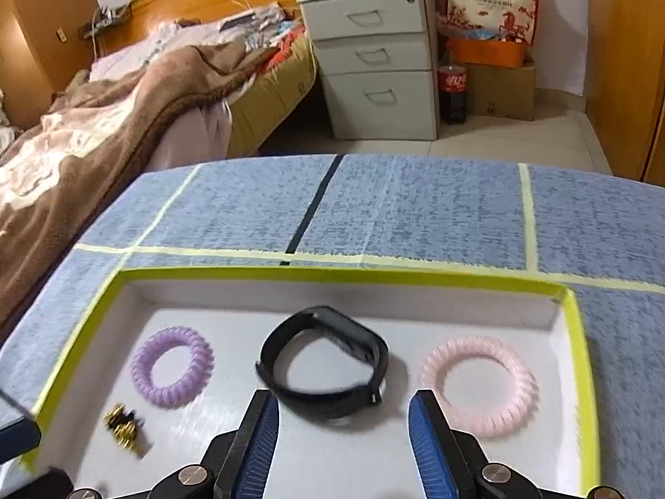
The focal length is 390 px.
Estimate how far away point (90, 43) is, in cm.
148.0
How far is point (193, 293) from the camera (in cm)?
23.2
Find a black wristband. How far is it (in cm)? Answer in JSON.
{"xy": [359, 340], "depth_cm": 18.2}
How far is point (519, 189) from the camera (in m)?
0.251
